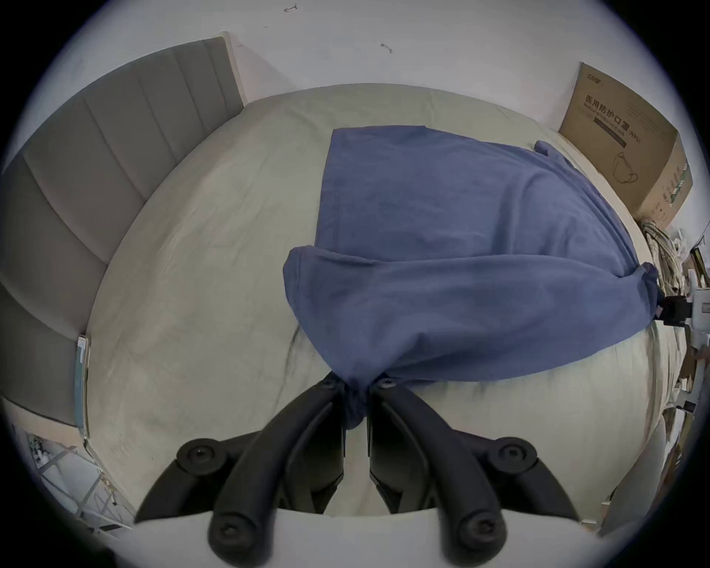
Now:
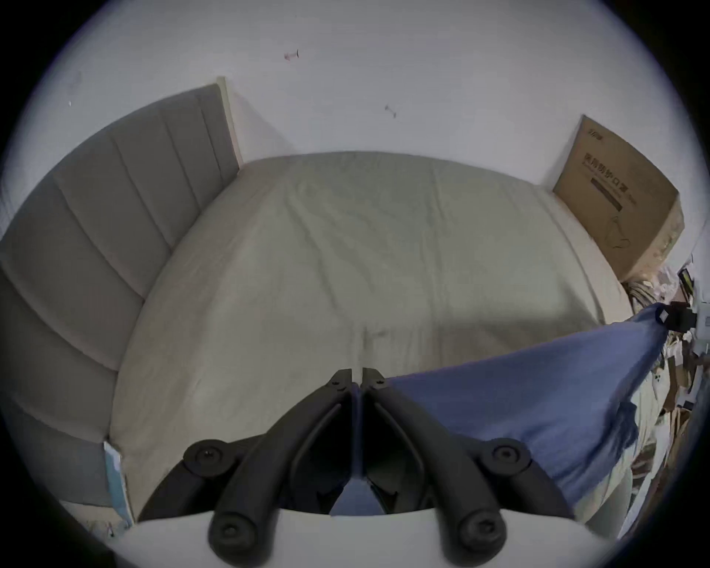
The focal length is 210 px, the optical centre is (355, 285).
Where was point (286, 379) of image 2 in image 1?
[268, 204]
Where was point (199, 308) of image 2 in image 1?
[196, 183]
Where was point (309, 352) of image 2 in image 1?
[297, 181]
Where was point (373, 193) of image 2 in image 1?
[370, 101]
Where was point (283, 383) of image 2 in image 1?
[265, 207]
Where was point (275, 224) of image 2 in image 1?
[276, 123]
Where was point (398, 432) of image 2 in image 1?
on the gripper
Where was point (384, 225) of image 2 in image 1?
[379, 114]
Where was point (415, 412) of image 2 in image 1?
on the gripper
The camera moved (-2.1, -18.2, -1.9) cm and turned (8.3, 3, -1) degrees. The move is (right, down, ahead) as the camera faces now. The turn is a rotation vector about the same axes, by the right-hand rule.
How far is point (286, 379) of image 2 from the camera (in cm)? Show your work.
Match in image 1: (268, 204)
Lens distortion: too large to triangulate
Estimated depth ≈ 24.1 cm
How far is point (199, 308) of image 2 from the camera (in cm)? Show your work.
Match in image 1: (196, 183)
Lens distortion: too large to triangulate
Estimated depth ≈ 29.8 cm
